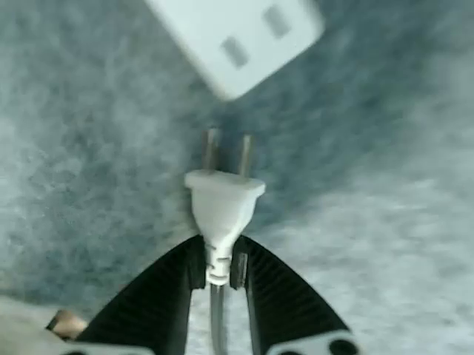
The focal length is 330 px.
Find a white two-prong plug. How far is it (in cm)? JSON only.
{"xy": [224, 197], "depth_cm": 10.1}
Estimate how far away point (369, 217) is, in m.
0.117
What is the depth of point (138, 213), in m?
0.123
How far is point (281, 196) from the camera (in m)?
0.116
